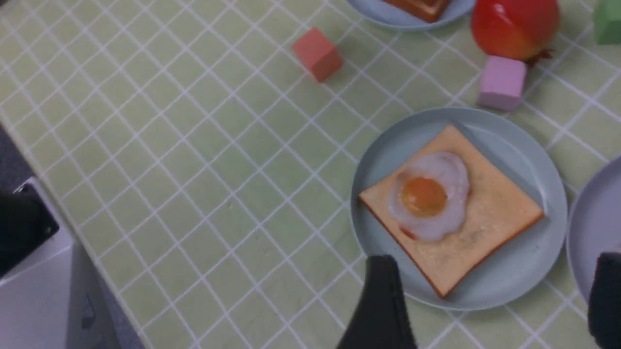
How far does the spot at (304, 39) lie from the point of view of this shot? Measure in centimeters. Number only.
48.2

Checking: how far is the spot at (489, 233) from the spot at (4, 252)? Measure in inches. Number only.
19.7

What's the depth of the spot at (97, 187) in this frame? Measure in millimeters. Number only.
523

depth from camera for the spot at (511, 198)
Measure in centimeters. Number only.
39.3

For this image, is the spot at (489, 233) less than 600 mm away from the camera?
Yes

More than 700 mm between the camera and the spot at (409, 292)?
No

